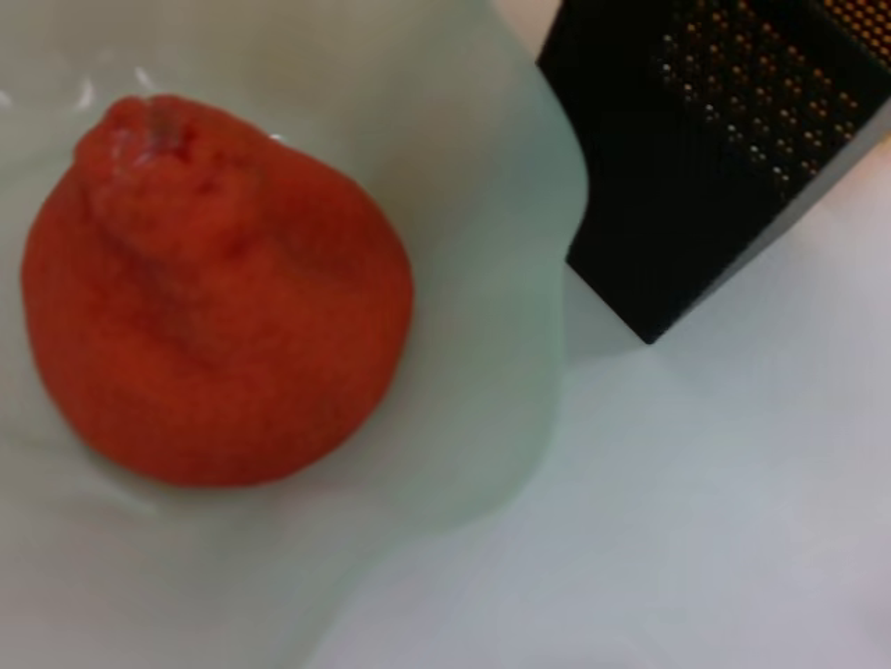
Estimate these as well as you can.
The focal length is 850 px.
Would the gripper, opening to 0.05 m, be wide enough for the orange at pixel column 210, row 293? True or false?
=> False
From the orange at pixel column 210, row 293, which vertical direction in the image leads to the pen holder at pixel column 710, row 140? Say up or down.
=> up
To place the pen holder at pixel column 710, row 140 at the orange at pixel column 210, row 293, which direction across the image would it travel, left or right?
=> left
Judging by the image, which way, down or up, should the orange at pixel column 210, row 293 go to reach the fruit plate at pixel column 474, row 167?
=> up
